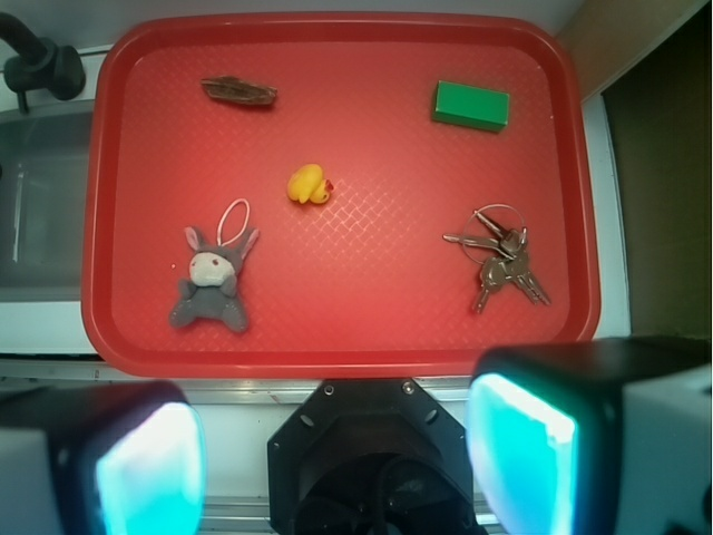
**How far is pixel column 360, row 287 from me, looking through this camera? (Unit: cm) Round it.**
about 29 cm

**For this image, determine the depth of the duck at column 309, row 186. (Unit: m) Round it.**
about 0.28 m

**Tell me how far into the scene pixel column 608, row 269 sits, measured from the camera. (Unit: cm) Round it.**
about 30 cm

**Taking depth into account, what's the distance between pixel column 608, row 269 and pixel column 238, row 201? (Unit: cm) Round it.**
about 31 cm

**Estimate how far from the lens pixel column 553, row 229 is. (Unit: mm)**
about 294 mm

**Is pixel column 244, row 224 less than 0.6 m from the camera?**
yep

